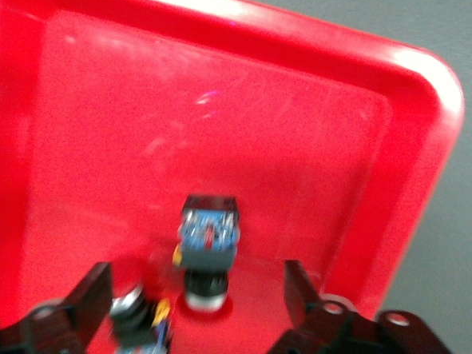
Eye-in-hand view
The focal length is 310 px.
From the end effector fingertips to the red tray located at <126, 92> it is 12.1 centimetres.
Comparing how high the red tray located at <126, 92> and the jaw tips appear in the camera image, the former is higher.
